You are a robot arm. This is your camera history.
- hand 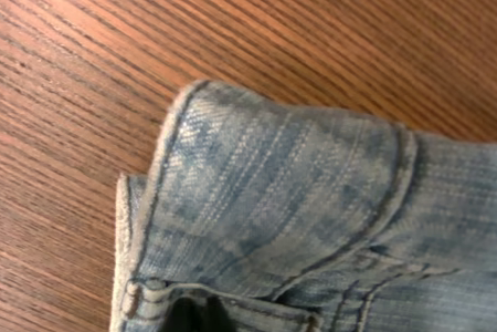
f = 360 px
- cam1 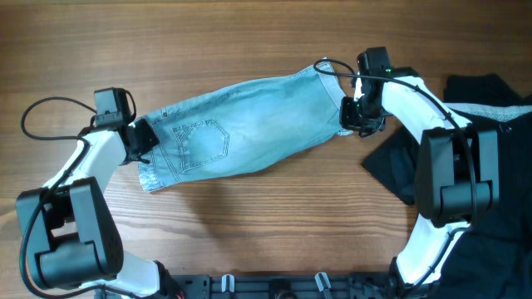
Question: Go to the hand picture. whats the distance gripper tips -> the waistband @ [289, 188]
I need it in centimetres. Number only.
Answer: 4.2

